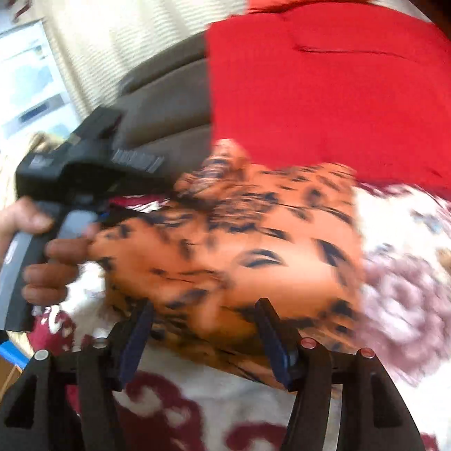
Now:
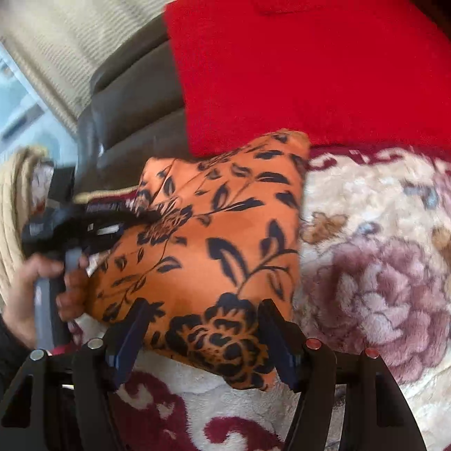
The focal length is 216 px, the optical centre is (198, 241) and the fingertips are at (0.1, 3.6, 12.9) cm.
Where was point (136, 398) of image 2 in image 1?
[139, 402]
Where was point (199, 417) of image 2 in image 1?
[218, 425]
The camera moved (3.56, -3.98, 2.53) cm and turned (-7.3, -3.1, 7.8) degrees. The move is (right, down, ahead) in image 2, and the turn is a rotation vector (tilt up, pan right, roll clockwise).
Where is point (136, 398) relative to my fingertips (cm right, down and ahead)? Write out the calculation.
Match in image 1: (139, 402)
Lens distortion: too large to triangulate
Depth ≈ 16.6 cm
Right of the camera ≈ -6.2 cm
Down from the camera ≈ 15.6 cm
From the fingertips = (right, down, depth) − fingertips = (-6.2, 15.6, 16.6) − (0.1, 3.6, 12.9) = (-6.3, 12.0, 3.7) cm
Between the fingers? no
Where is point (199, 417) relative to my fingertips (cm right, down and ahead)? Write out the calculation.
Match in image 1: (218, 425)
Lens distortion: too large to triangulate
Depth ≈ 13.9 cm
Right of the camera ≈ 0.0 cm
Down from the camera ≈ 15.1 cm
From the fingertips = (right, down, depth) − fingertips = (0.0, 15.1, 13.9) − (0.1, 3.6, 12.9) = (-0.1, 11.5, 1.0) cm
Between the fingers? no
